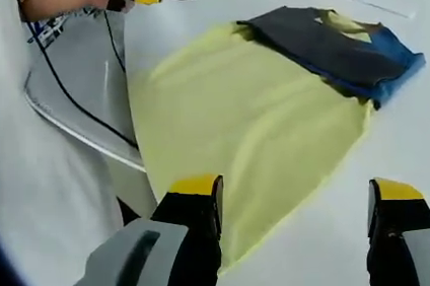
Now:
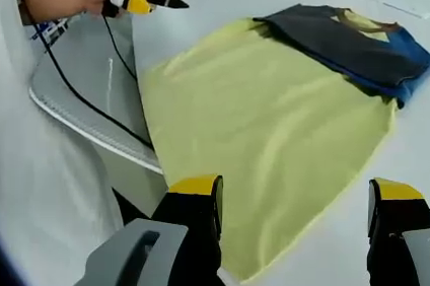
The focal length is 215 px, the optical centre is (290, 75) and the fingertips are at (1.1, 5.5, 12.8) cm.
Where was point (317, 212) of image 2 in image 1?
[288, 211]
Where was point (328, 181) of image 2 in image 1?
[300, 181]
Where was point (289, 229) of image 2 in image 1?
[259, 227]
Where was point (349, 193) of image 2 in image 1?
[320, 193]
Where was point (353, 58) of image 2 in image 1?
[332, 59]
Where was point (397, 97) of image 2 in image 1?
[373, 98]
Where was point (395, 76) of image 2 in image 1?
[373, 77]
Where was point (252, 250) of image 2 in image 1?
[225, 246]
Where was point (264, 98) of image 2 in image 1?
[244, 100]
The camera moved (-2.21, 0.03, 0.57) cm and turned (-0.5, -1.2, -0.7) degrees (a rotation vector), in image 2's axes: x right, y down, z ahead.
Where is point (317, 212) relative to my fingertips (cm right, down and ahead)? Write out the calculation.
Match in image 1: (288, 211)
Lens distortion: too large to triangulate
Depth by eye ~ 14.7 cm
Right of the camera ~ 2.2 cm
Down from the camera ~ 11.0 cm
Offset = (right, down, depth) - fingertips = (2.2, 11.0, 14.7) - (1.1, 5.5, 12.8) = (1.1, 5.5, 1.9) cm
Would the fingertips close on that exact spot? no
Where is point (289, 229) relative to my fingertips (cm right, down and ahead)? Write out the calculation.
Match in image 1: (259, 227)
Lens distortion: too large to triangulate
Depth by eye ~ 13.5 cm
Right of the camera ~ -0.1 cm
Down from the camera ~ 11.9 cm
Offset = (right, down, depth) - fingertips = (-0.1, 11.9, 13.5) - (1.1, 5.5, 12.8) = (-1.2, 6.4, 0.7) cm
Would the fingertips close on that exact spot? no
